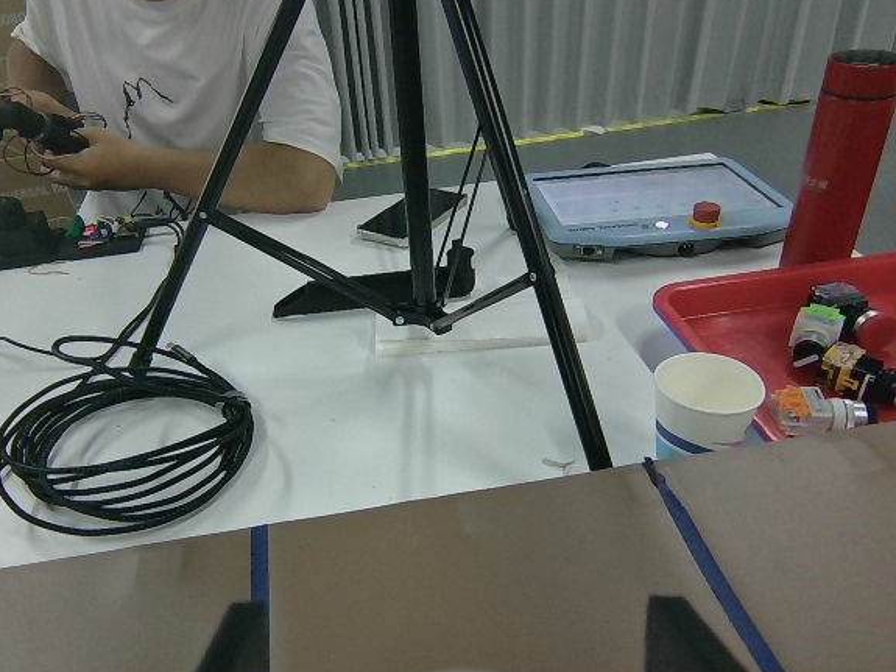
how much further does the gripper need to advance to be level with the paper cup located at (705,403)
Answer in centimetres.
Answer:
33.6 centimetres.
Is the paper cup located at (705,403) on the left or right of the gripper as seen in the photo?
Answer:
Going by the photo, right.
